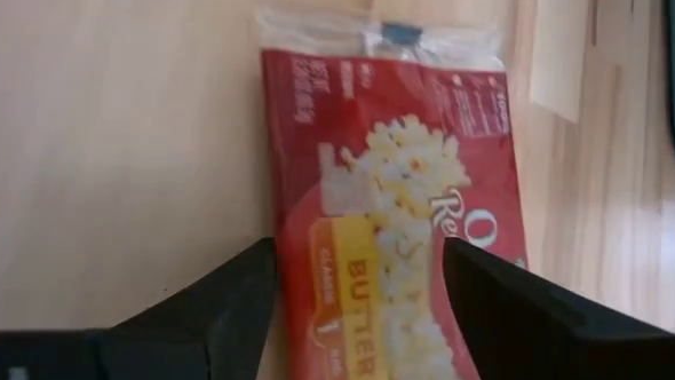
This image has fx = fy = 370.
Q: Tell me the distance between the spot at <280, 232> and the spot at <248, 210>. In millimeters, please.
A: 14 mm.
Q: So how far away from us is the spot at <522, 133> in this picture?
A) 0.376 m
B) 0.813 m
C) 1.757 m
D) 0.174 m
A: D) 0.174 m
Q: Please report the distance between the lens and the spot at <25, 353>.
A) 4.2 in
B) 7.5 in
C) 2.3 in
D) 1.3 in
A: D) 1.3 in
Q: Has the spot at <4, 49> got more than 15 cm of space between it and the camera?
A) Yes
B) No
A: B) No
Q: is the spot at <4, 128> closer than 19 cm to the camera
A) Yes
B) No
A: A) Yes
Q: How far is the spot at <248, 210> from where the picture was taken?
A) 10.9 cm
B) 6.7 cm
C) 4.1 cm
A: A) 10.9 cm
